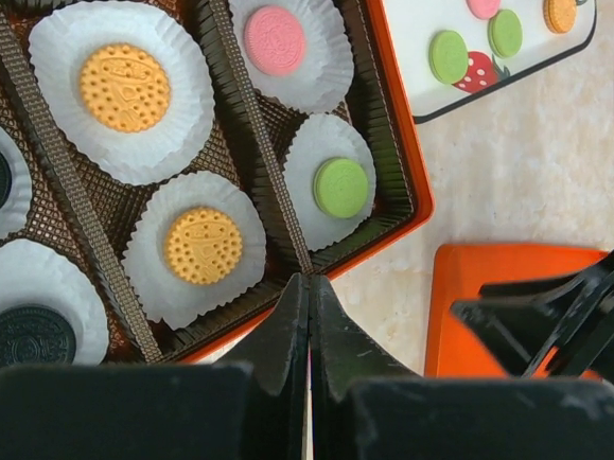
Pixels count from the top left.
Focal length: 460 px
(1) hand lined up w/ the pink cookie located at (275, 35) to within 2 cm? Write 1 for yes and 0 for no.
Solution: 0
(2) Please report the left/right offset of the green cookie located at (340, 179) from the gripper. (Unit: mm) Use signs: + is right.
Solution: 23
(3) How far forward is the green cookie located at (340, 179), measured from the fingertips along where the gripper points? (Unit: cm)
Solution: 16.4
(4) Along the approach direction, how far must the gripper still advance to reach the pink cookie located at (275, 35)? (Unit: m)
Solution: 0.214
